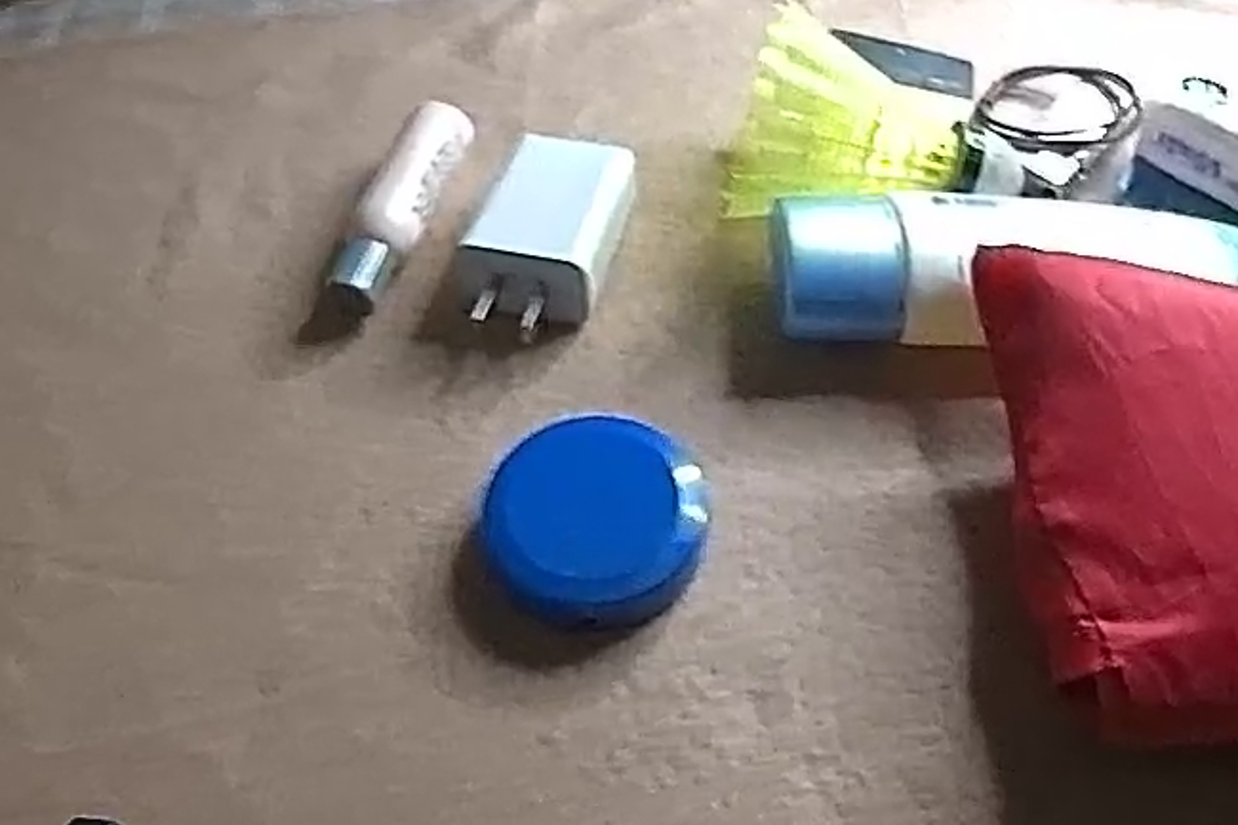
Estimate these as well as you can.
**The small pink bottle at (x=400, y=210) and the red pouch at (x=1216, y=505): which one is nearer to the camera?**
the red pouch

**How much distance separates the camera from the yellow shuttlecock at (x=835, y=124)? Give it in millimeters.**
287 millimeters

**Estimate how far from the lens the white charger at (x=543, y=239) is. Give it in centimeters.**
28.7 centimeters

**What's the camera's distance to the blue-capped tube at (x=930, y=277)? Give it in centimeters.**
27.4 centimeters

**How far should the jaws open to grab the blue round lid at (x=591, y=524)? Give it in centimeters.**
5.1 centimeters

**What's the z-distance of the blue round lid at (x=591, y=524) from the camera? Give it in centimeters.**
25.1 centimeters

